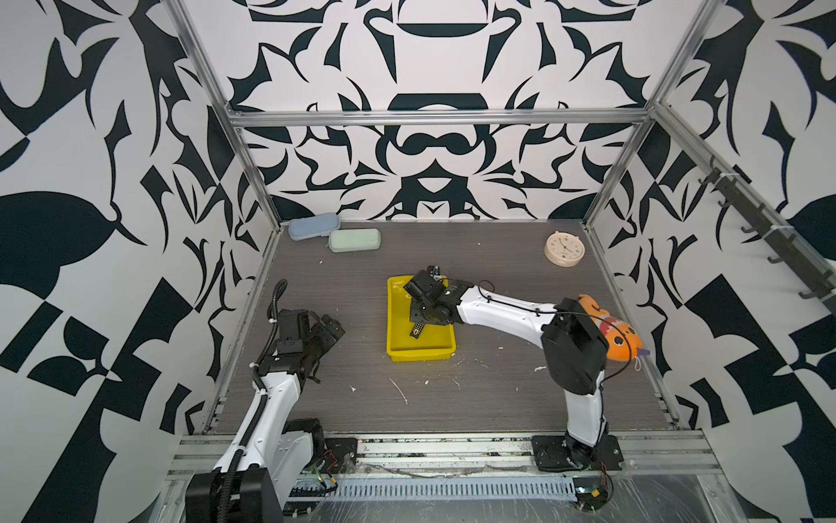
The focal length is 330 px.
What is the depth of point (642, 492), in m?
0.709
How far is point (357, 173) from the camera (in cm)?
112.7
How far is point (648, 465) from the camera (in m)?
0.740
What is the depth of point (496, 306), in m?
0.589
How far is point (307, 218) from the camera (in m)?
1.204
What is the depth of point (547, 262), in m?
1.119
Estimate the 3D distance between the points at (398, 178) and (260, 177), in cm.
46.4
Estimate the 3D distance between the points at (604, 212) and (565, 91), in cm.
48.8
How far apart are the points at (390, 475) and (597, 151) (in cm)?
108.2
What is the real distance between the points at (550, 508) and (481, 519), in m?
0.148
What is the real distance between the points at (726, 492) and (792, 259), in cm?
53.3
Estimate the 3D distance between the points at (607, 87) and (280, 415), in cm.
108.7
